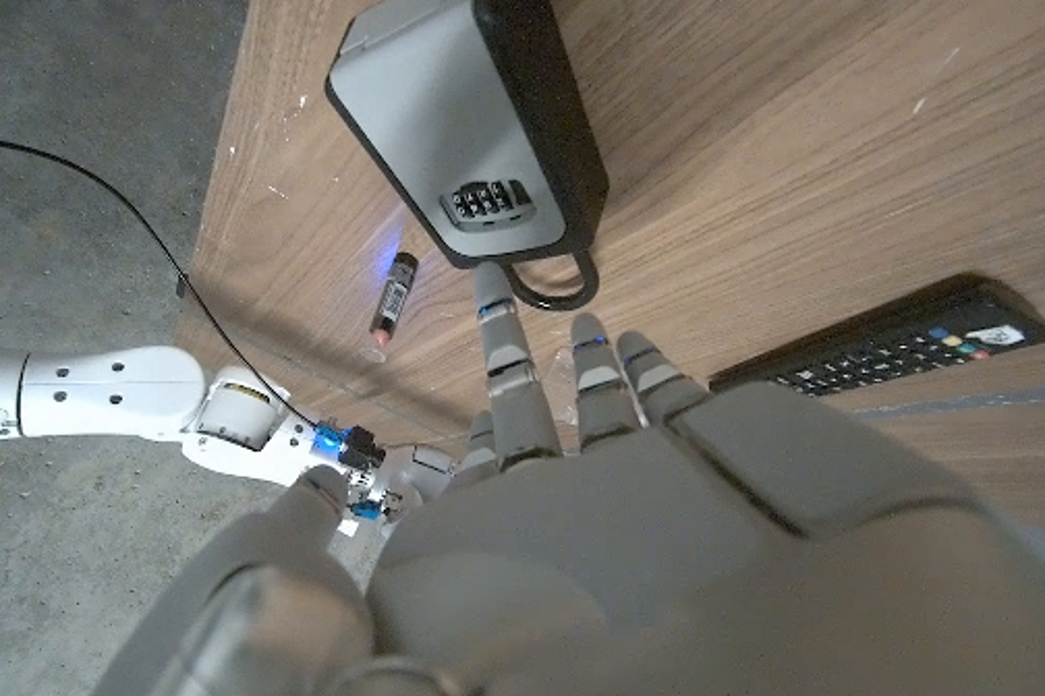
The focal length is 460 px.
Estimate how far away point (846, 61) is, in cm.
17.0
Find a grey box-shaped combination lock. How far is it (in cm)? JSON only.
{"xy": [453, 90], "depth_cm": 17.7}
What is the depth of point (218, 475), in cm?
74.0
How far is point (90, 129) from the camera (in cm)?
73.3
